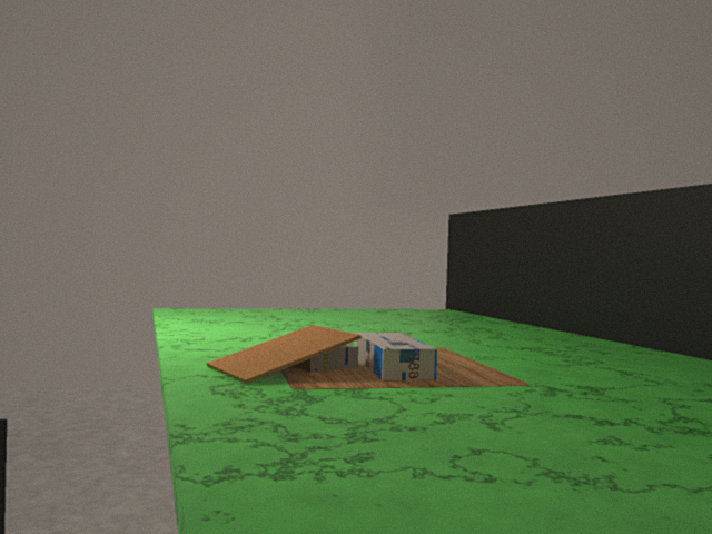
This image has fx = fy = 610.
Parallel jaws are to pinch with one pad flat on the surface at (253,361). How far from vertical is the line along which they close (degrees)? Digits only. 15
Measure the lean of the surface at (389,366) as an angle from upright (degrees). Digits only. 0
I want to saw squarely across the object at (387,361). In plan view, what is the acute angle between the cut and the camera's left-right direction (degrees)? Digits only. 12
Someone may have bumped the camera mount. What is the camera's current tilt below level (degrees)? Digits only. 1
